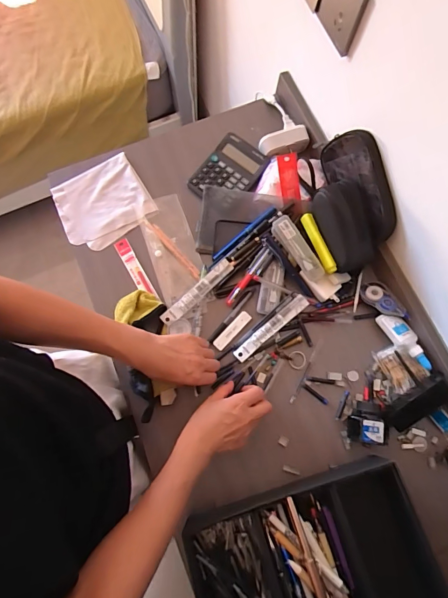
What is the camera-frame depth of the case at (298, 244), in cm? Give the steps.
Opposite edges: (276, 219), (320, 279)
Actual span across the view ~ 12.5 cm
Span in the image = sqrt((320 - 276)**2 + (279 - 219)**2) = 74 px
Focal length ~ 370 px
Distance = focal length * actual span / span in the image = 370 * 12.5 / 74 = 62.5 cm
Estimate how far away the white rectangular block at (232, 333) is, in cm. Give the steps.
Opposite edges: (248, 313), (216, 348)
Actual span across the view ~ 8.1 cm
Span in the image = sqrt((248 - 216)**2 + (348 - 313)**2) = 47 px
Distance = focal length * actual span / span in the image = 370 * 8.1 / 47 = 63.8 cm
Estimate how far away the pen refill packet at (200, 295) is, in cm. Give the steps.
Opposite edges: (164, 324), (231, 262)
Actual span across the view ~ 15.8 cm
Span in the image = sqrt((231 - 164)**2 + (324 - 262)**2) = 91 px
Distance = focal length * actual span / span in the image = 370 * 15.8 / 91 = 64.2 cm
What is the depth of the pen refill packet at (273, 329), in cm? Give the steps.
Opposite edges: (236, 359), (304, 296)
Actual span across the view ~ 15.6 cm
Span in the image = sqrt((304 - 236)**2 + (359 - 296)**2) = 93 px
Distance = focal length * actual span / span in the image = 370 * 15.6 / 93 = 62.1 cm
